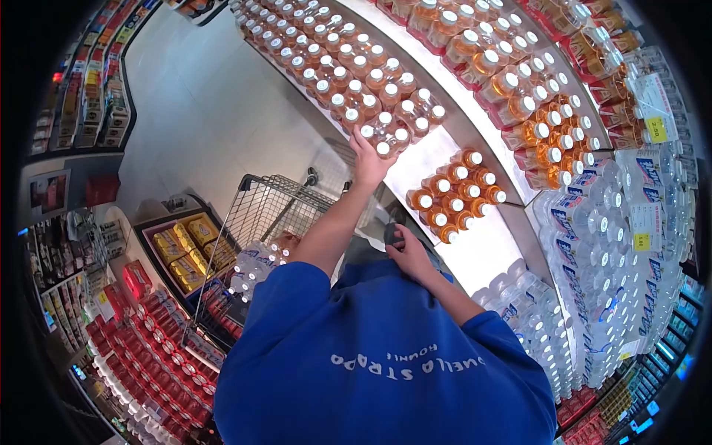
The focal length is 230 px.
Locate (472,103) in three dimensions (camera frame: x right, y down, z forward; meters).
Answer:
(0.252, -0.299, 0.426)

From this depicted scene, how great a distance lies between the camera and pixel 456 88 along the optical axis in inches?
16.53

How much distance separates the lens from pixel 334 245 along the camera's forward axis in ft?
1.399

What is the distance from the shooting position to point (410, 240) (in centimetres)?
53.3

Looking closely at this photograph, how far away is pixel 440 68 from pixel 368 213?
1100 millimetres

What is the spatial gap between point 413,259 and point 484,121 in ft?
1.210

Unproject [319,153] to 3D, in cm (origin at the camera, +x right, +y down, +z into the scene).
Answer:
(-29.2, -51.2, 140.0)

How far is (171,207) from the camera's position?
3.943ft

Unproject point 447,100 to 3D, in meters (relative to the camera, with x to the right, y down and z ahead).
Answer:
(0.202, -0.321, 0.460)

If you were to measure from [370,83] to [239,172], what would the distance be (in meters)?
1.345

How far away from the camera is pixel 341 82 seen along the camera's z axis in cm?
50.8

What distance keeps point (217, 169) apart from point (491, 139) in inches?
69.13

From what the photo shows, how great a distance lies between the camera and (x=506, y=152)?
17.44 inches

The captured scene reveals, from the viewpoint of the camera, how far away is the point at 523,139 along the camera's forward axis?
1.180 ft

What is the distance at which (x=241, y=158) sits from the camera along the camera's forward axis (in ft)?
4.718

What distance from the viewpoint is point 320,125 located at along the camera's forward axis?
53.65 inches

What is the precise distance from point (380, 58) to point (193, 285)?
4.360 ft

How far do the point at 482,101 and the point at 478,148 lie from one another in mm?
140
